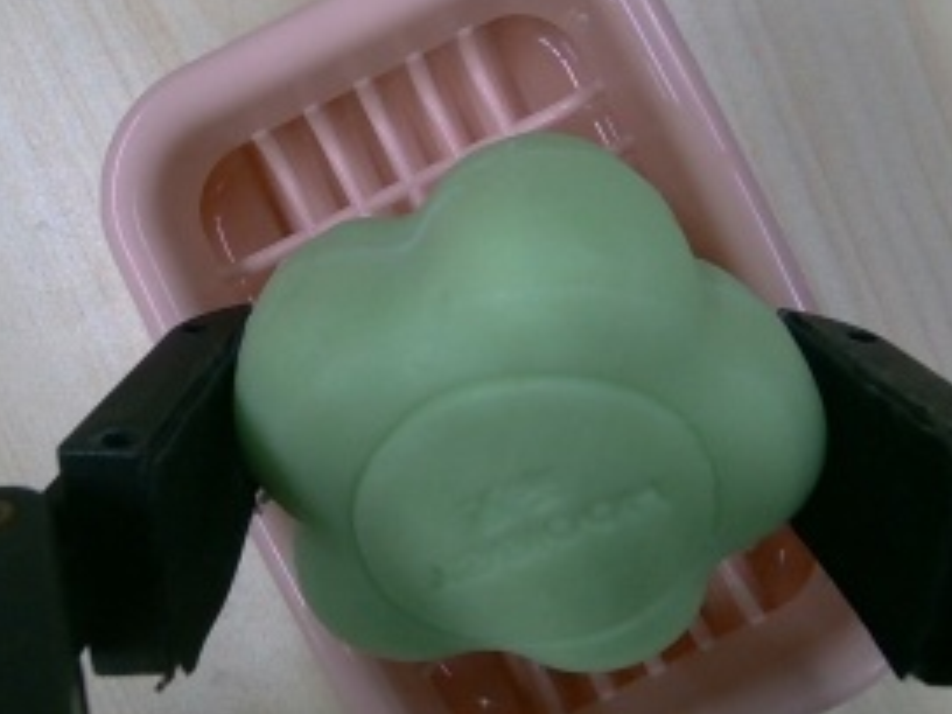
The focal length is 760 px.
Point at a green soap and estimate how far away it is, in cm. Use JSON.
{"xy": [530, 407], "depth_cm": 6.4}
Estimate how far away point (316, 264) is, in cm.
7.6
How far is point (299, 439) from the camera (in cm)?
7.0
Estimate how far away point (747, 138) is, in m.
0.138
